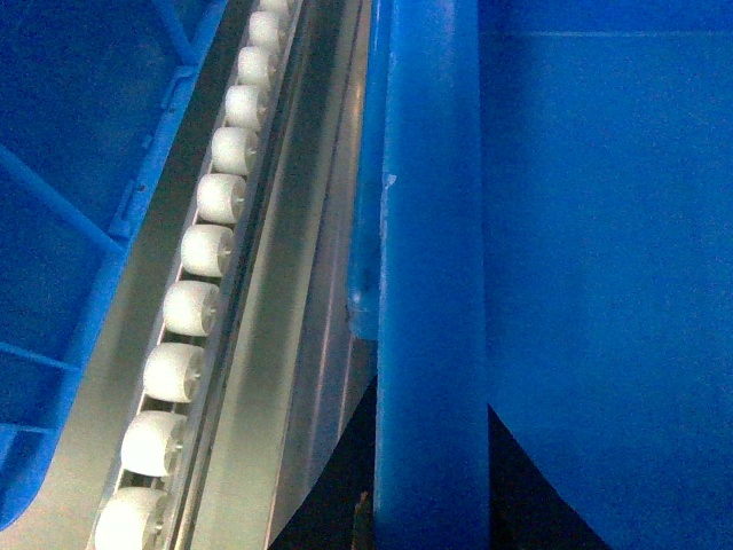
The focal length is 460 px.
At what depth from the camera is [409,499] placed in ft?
0.213

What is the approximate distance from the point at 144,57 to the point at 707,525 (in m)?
0.366

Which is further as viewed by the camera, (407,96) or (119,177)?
(119,177)

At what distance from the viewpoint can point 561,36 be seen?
0.274 metres

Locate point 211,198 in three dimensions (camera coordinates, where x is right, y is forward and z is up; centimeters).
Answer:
(-10.1, 28.1, 5.3)

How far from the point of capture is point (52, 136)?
0.203 m

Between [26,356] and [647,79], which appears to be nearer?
[26,356]

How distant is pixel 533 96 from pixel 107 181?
23.7 centimetres

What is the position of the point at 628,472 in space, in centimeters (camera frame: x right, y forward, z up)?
(11.5, 21.0, -8.6)

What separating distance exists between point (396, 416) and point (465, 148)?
0.042 meters

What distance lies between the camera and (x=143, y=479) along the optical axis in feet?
0.759

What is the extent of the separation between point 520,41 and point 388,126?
9.61 inches

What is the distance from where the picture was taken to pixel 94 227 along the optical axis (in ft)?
0.742

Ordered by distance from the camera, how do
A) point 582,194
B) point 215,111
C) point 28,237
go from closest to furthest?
point 28,237, point 582,194, point 215,111

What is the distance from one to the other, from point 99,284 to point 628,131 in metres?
0.298

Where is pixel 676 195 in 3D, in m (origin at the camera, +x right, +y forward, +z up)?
(0.160, 0.246, 0.048)

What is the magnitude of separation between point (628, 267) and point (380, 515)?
0.220 meters

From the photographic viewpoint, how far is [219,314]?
266mm

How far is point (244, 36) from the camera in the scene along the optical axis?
339 mm

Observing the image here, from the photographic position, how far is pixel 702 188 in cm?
24.4

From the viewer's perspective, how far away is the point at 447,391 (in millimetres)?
66

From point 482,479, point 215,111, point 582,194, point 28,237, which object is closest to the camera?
point 482,479

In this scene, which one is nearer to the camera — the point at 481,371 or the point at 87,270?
the point at 481,371
